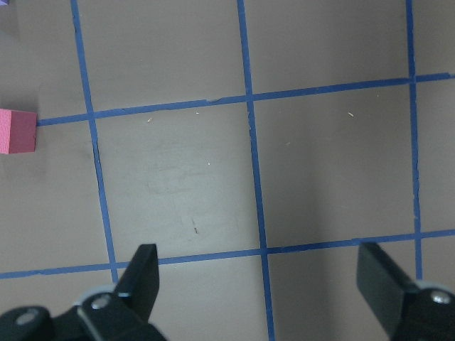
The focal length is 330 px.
**To get the tool pointing straight at the pinkish-red block near (18,124), which way do I go and by how much?
A: right: 0.319m / up: 0.037m B: left: 0.319m / down: 0.037m C: right: 0.319m / down: 0.037m D: left: 0.319m / up: 0.037m**
D

**Tell me how far into the scene the pinkish-red block near (18,124) sits, measured from the camera.
A: 0.462m B: 0.226m C: 0.111m D: 0.054m**
A

